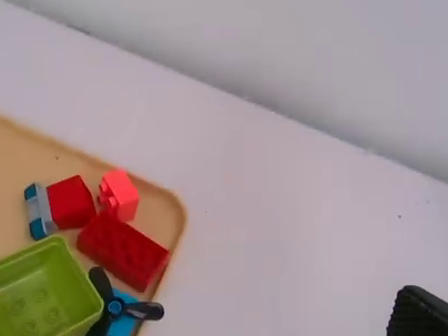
- Which way is the green block near 35,299, left or right of the gripper jaws?
= left
- Which way is the black propeller near 113,310, left or right of the gripper jaws?
= left
- What's the z-distance of the black propeller near 113,310 from the camera, in inches?
= 11.6
- What's the forward offset of the green block near 35,299 from the fingertips along the tool axis, in inches?
= 5.8
